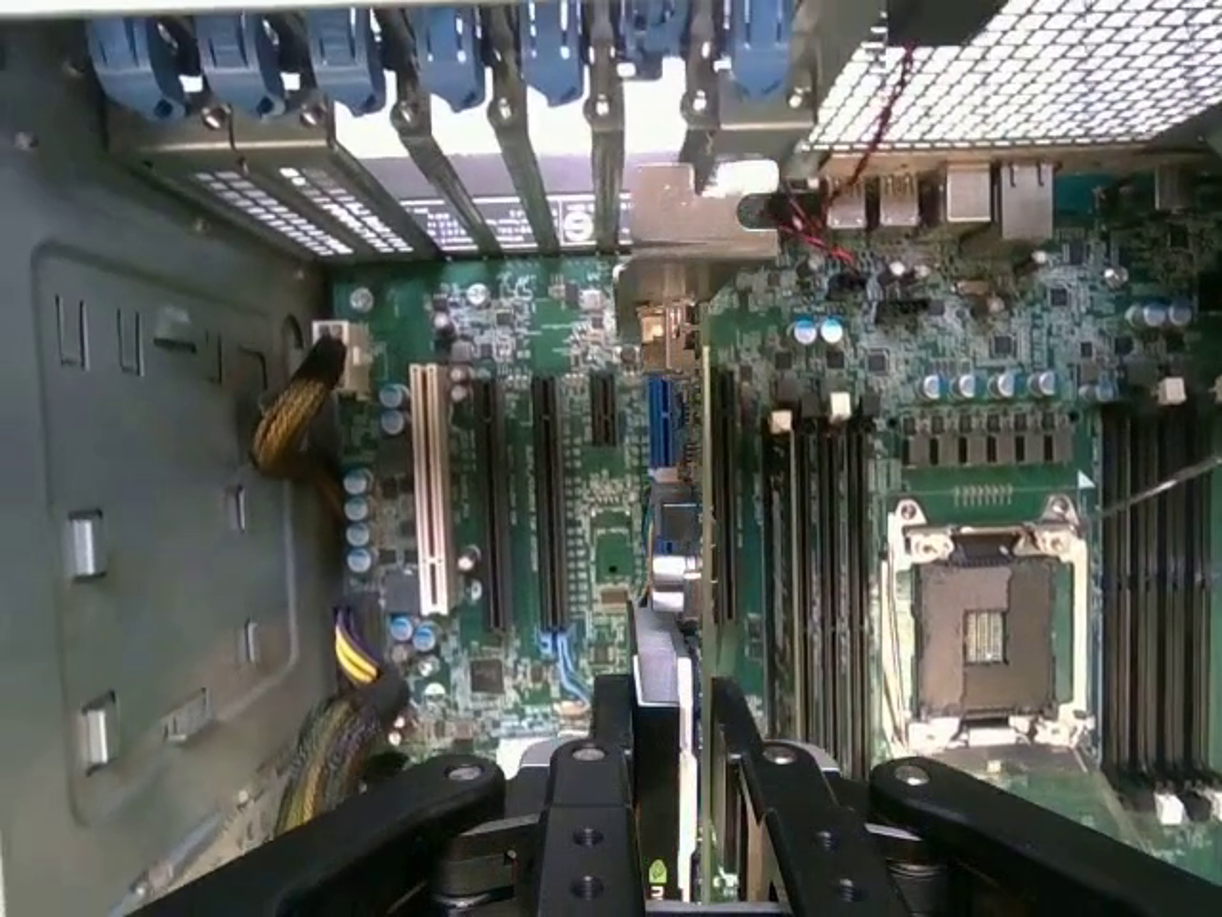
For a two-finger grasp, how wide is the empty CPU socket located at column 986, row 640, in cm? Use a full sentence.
For the empty CPU socket located at column 986, row 640, the width is 4.9 cm.
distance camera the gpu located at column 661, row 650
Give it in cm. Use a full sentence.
Relative to the camera, the gpu located at column 661, row 650 sits at a depth of 14.1 cm.
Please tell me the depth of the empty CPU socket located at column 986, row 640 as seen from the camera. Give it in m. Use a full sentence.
The empty CPU socket located at column 986, row 640 is at a depth of 0.273 m.
